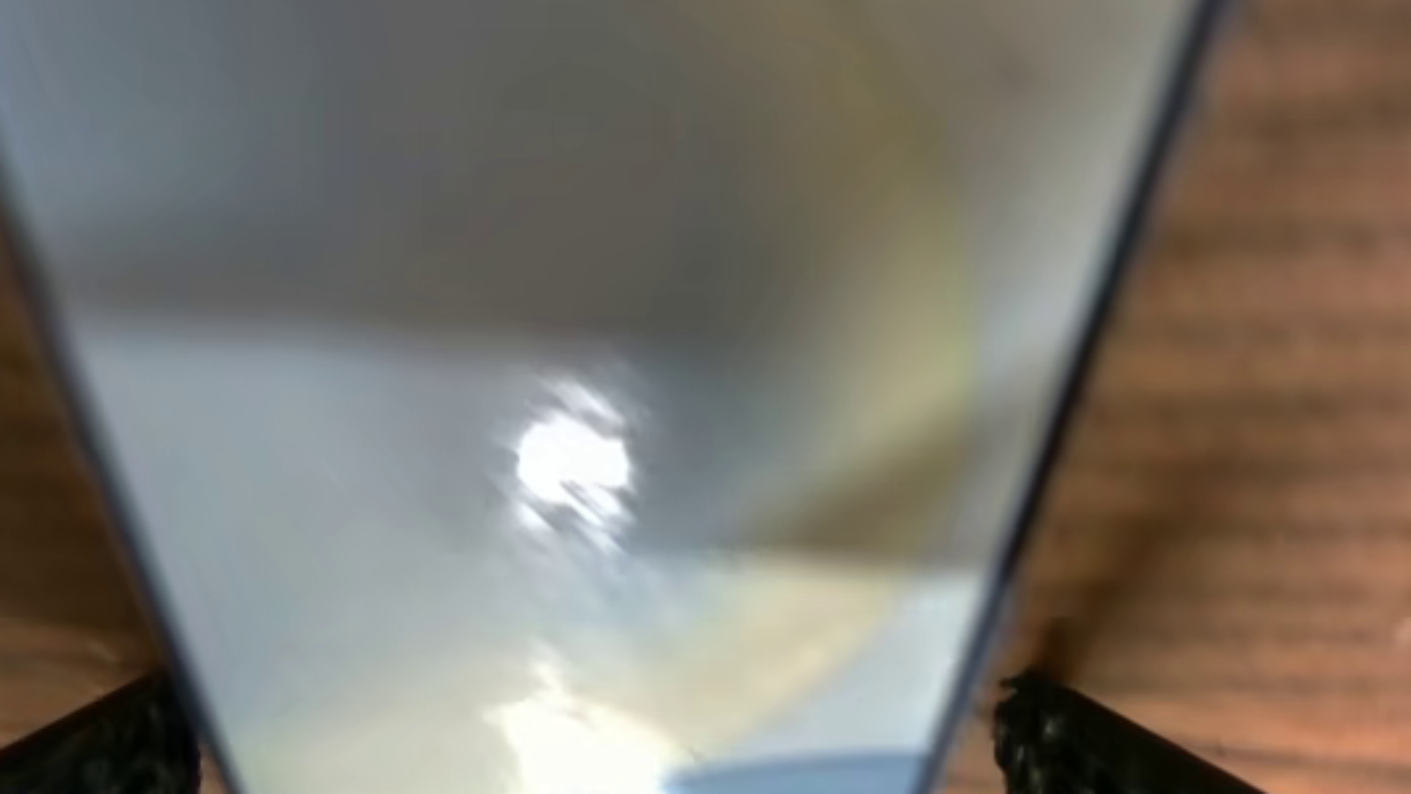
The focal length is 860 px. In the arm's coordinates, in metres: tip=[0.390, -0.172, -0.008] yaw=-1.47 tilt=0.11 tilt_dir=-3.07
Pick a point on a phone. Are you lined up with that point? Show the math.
Phone: pixel (570, 254)
Spot straight below the gripper: (602, 722)
Error right in the image ≈ -0.002 m
Error up in the image ≈ 0.056 m
Image right, in the arm's axes = (cos(yaw), sin(yaw)) = (cos(-1.47), sin(-1.47)) = (0.101, -0.995)
Image up, in the arm's axes = (-sin(yaw), cos(yaw)) = (0.995, 0.101)
Move = error right × image right + error up × image up = -0.002 × (0.101, -0.995) + 0.056 × (0.995, 0.101) = (0.056, 0.008) m
Goal = tip + move = (0.390, -0.172) + (0.056, 0.008) = (0.446, -0.164) m
Length of the move = √(0.056² + 0.008²) = 0.057 m
Lined up (within 0.02 m)? 0.057 ≥ 0.02, so no
